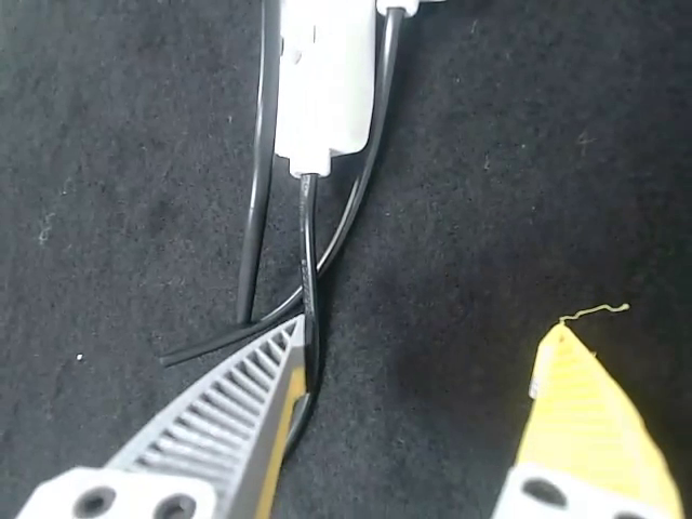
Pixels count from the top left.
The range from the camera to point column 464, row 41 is 0.143 metres.
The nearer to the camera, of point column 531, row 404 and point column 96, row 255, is point column 531, row 404.
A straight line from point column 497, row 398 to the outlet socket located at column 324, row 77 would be 0.098 metres long.
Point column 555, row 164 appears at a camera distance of 0.131 metres.
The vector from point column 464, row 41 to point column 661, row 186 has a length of 0.065 metres.
